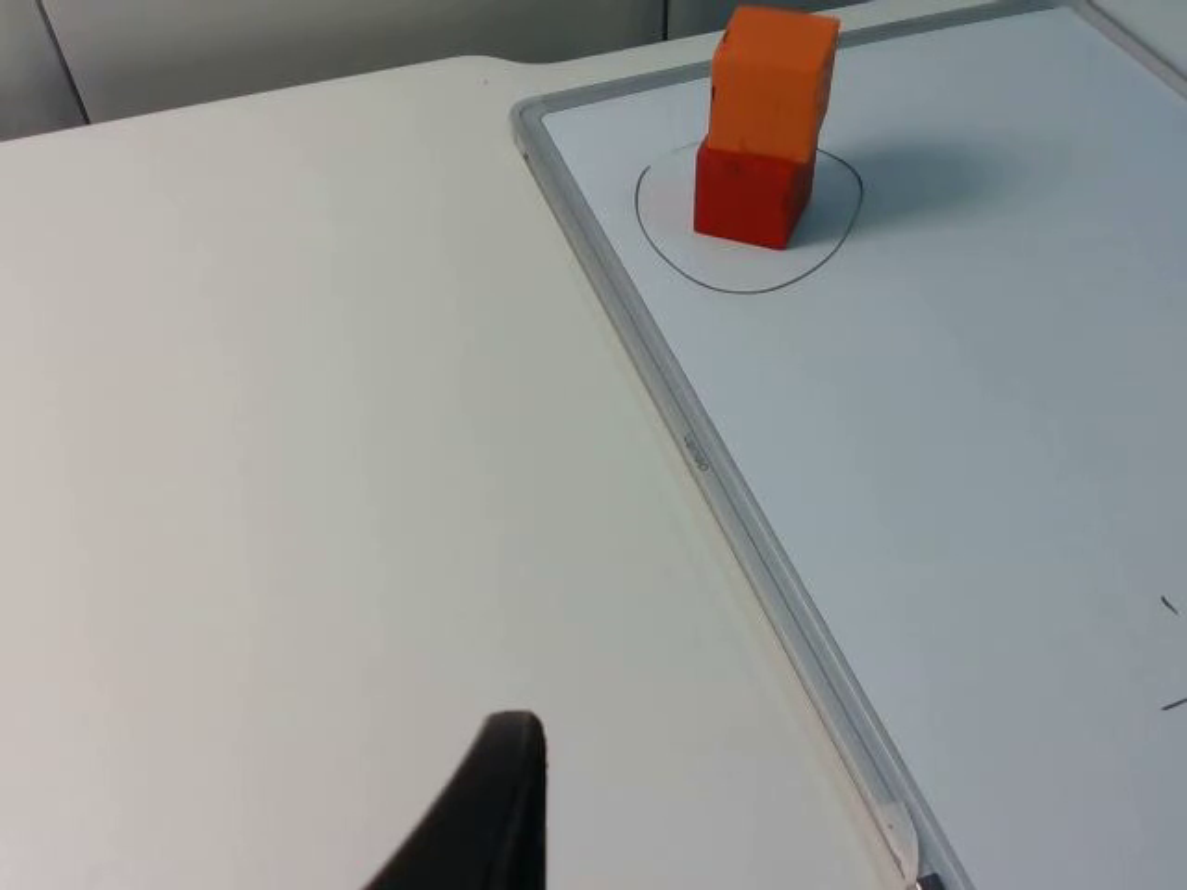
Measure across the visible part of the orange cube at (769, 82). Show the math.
True size ≈ 5.5 cm
Opposite edges: (712, 74), (828, 91)
Size in pixels = √((828 - 712)² + (91 - 74)²) = 117 px
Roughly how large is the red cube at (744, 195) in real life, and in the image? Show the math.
True size ≈ 5.8 cm
Opposite edges: (696, 188), (806, 205)
Size in pixels = √((806 - 696)² + (205 - 188)²) = 111 px
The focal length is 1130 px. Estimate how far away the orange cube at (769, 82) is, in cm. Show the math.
Depth = focal length · true size / size in pixels = 1130 · 5.5 / 117 = 53.1 cm
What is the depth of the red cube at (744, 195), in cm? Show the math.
Depth = focal length · true size / size in pixels = 1130 · 5.8 / 111 = 59.0 cm
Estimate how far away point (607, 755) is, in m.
0.419
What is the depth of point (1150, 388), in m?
0.525
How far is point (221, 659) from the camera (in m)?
0.451
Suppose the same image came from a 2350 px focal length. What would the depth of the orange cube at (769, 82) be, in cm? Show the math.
Depth = focal length · true size / size in pixels = 2350 · 5.5 / 117 = 110.5 cm
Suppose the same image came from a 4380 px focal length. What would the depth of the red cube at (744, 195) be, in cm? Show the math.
Depth = focal length · true size / size in pixels = 4380 · 5.8 / 111 = 228.9 cm
